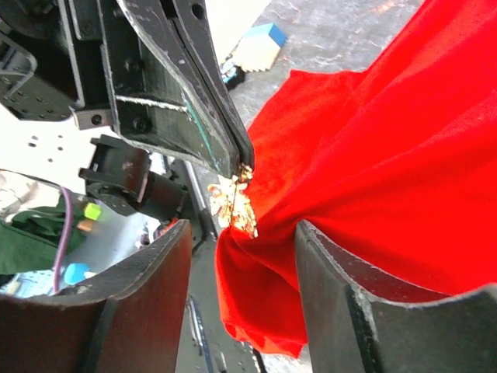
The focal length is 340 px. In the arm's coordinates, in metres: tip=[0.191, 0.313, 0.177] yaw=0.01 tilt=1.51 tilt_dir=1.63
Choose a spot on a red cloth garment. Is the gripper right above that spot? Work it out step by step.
Red cloth garment: pixel (466, 225)
Spot straight below the gripper: (242, 225)
Error right in the image ~ 0.073 m
Error up in the image ~ 0.005 m
Image right, in the arm's axes = (cos(yaw), sin(yaw)) = (cos(0.01), sin(0.01)) = (1.000, 0.010)
Image up, in the arm's axes = (-sin(yaw), cos(yaw)) = (-0.010, 1.000)
Move = error right * image right + error up * image up = 0.073 * (1.000, 0.010) + 0.005 * (-0.010, 1.000) = (0.073, 0.006) m
Target = tip + move = (0.191, 0.313) + (0.073, 0.006) = (0.264, 0.319) m
Distance to move = sqrt(0.073**2 + 0.006**2) = 0.073 m
Lined up (within 0.02 m)? 0.073 >= 0.02, so no
